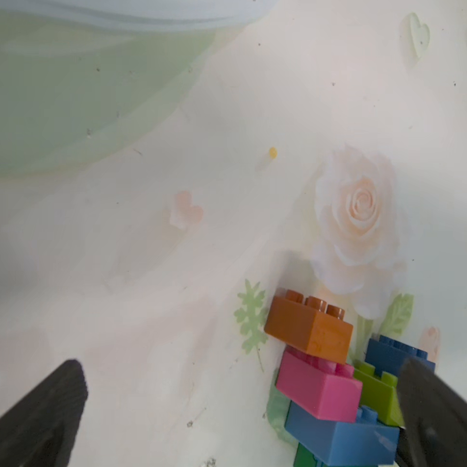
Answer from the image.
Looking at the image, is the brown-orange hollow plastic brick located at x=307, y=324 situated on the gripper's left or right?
right
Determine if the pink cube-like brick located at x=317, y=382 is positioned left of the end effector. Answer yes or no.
No.
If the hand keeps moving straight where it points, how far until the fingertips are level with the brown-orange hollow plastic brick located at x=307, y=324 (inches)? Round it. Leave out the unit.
2
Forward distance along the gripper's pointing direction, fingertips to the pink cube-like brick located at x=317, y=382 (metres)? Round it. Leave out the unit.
0.04
